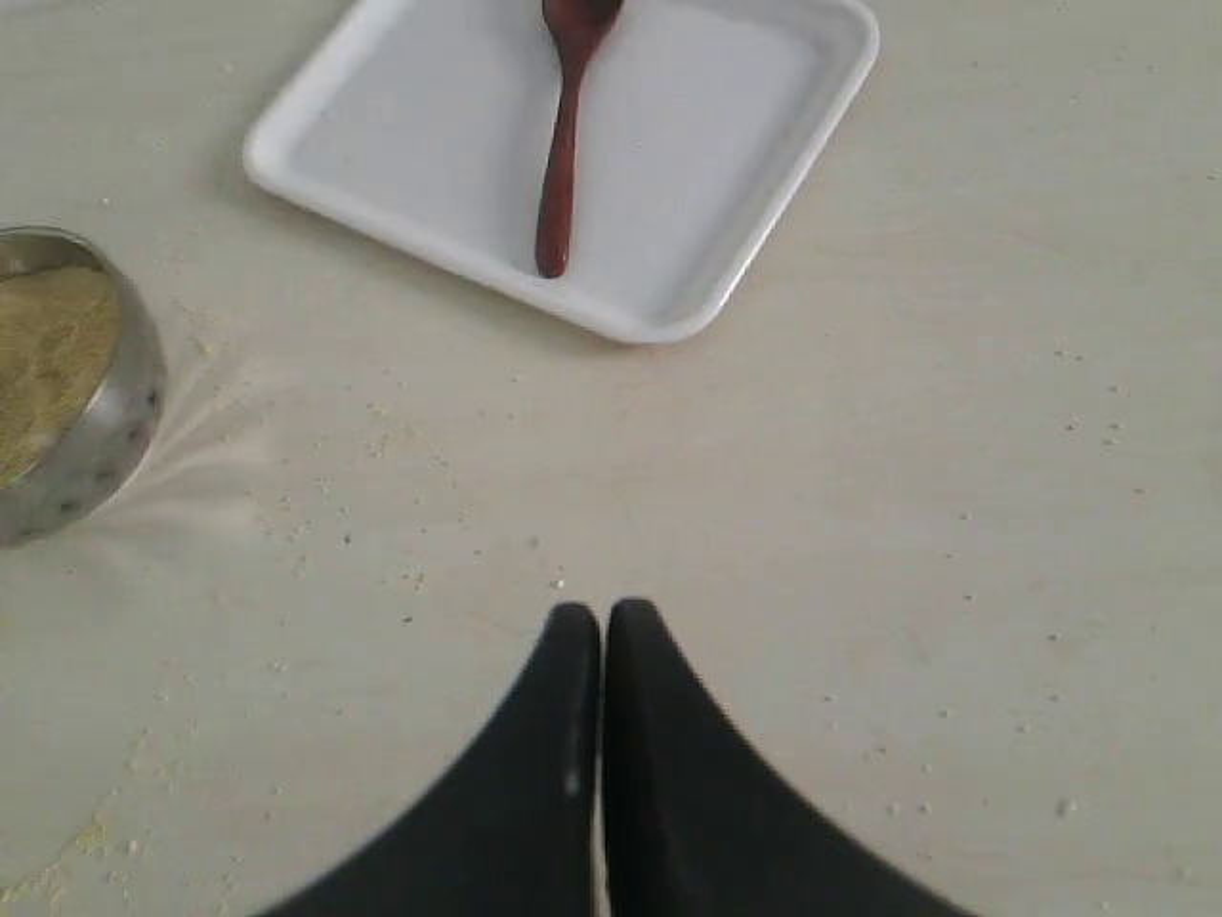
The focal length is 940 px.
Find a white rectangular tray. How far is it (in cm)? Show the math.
Position in the image: (409, 134)
Edges: (249, 171), (806, 171)
Size in the image = 806 − 249 = 557 px
True size ≈ 26.5 cm
Depth = focal length × true size ÷ size in the image = 940 × 26.5 ÷ 557 = 44.7 cm
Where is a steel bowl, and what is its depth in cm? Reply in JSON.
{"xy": [100, 449], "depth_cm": 34.8}
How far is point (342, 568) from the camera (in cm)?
36.7
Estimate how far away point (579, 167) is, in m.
0.426
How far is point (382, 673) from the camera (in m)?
0.344
